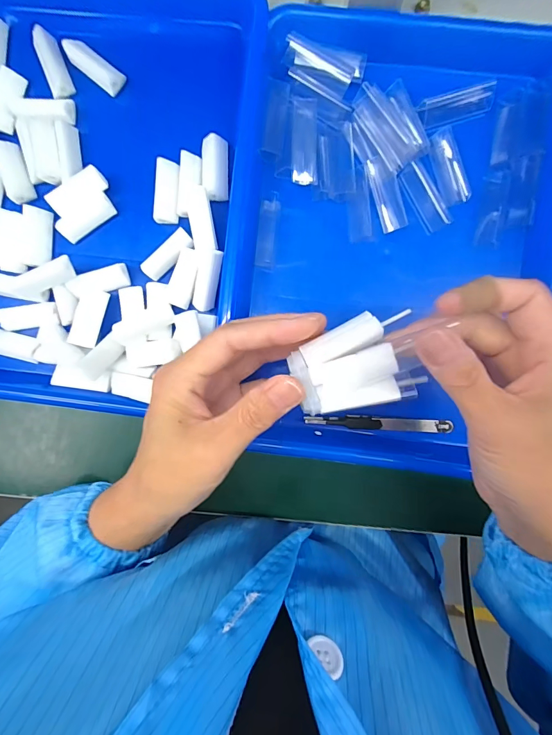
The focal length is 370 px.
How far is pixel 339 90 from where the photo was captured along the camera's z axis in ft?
0.92

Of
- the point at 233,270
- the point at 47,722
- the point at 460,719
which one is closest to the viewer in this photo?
the point at 47,722

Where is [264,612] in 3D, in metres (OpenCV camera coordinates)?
(-0.006, 0.125, 0.186)

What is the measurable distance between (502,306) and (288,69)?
0.24 meters

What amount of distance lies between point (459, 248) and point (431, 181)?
0.06 metres

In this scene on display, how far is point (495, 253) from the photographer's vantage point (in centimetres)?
28.6

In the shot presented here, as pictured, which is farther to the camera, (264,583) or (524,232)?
(524,232)

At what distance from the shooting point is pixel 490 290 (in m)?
0.18

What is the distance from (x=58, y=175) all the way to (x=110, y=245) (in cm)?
6.2

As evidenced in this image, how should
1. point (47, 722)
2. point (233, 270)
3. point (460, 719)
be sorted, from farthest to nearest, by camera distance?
point (233, 270)
point (460, 719)
point (47, 722)

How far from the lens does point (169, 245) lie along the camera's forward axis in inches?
11.34

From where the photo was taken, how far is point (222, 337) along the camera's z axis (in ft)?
0.63

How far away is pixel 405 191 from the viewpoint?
28.8cm

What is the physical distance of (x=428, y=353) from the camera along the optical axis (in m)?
0.18

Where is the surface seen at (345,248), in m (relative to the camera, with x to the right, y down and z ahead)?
(0.057, -0.097, 0.298)

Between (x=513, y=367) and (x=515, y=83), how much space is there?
0.24 metres

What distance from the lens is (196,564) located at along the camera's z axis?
0.22 meters

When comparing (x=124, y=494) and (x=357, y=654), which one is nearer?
(x=357, y=654)

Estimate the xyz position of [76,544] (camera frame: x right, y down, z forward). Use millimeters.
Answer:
(-116, 103, 213)

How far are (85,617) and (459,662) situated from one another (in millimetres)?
216

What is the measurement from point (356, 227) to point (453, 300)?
0.14 meters

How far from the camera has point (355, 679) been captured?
0.572 feet
